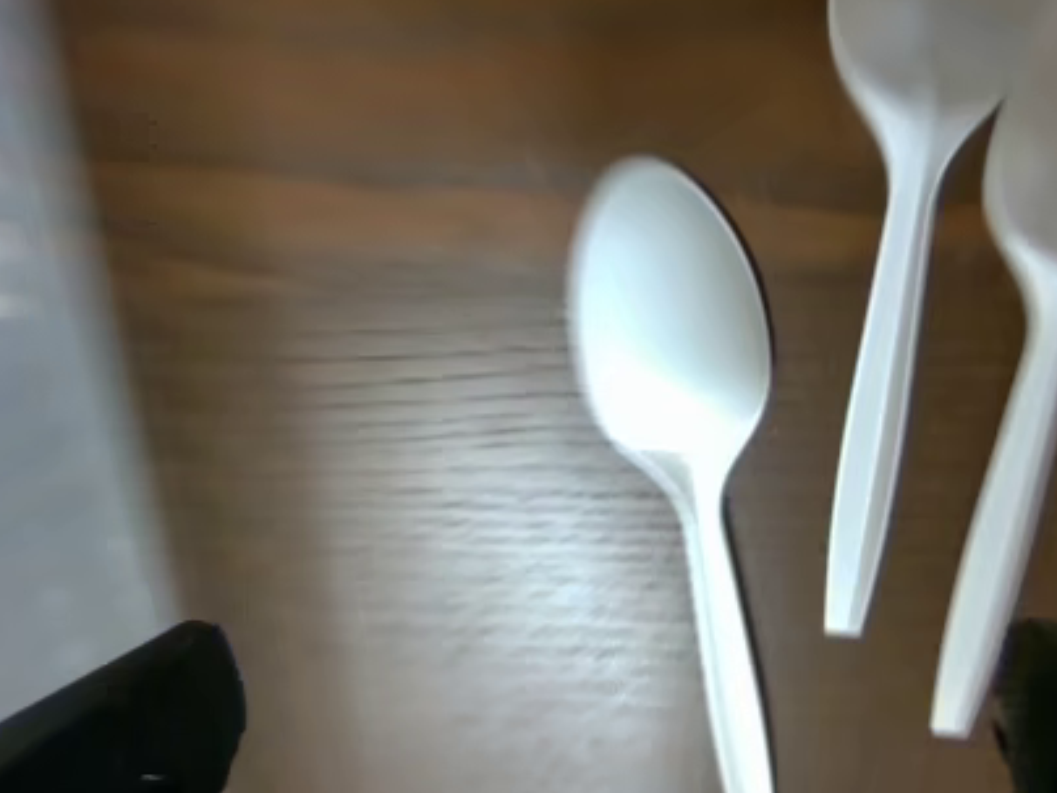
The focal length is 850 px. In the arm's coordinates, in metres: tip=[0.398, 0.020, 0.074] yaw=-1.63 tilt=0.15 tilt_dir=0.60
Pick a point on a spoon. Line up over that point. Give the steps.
Spoon: at (671, 341)
Going straight down, the gripper lands at: (641, 423)
Gap right in the picture ~ 0.005 m
Gap up in the picture ~ 0.017 m
Picture right, in the arm's axes = (cos(yaw), sin(yaw)) = (cos(-1.63), sin(-1.63)) = (-0.059, -0.998)
Picture up, in the arm's axes = (-sin(yaw), cos(yaw)) = (0.998, -0.059)
Move = gap right * picture right + gap up * picture up = 0.005 * (-0.059, -0.998) + 0.017 * (0.998, -0.059) = (0.017, -0.006) m
New position = tip + move = (0.398, 0.020) + (0.017, -0.006) = (0.415, 0.014) m
Distance to move = sqrt(0.017**2 + (-0.006)**2) = 0.018 m
Lined up before the move (within 0.02 m)? 0.018 < 0.02, so yes
